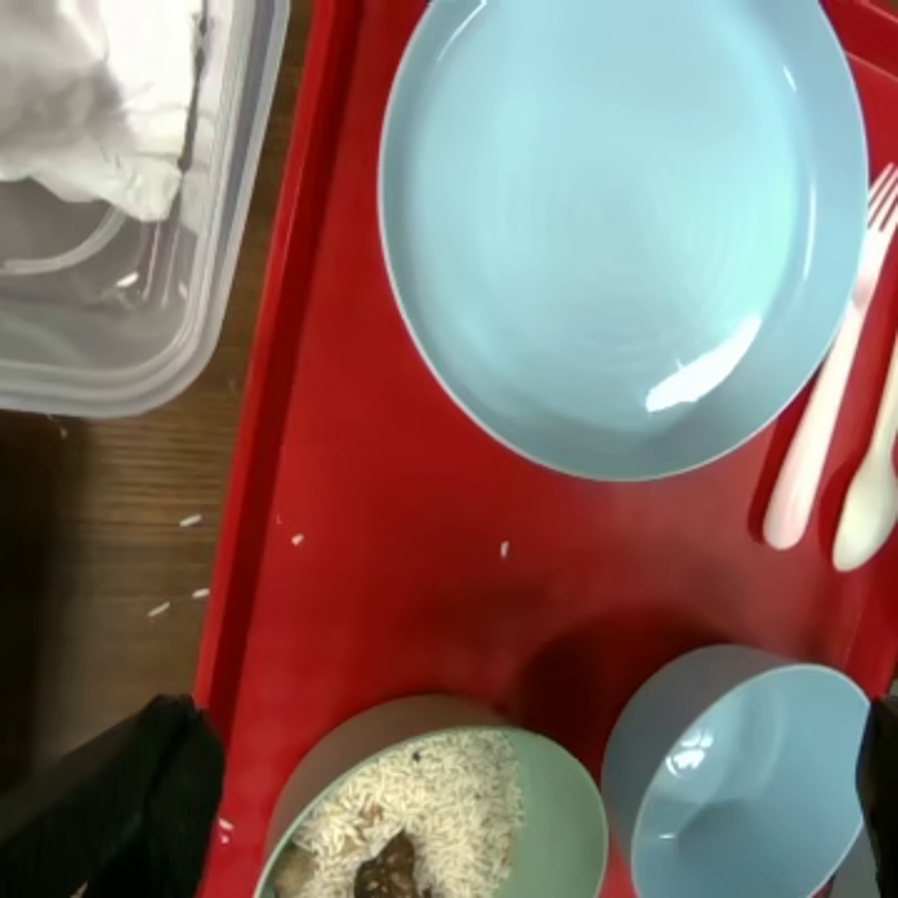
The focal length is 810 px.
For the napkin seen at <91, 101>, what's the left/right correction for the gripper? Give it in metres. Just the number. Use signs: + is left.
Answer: 0.105
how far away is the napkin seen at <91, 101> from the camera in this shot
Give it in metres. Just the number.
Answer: 0.188
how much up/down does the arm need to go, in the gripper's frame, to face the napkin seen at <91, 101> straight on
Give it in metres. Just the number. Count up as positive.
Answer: 0.063
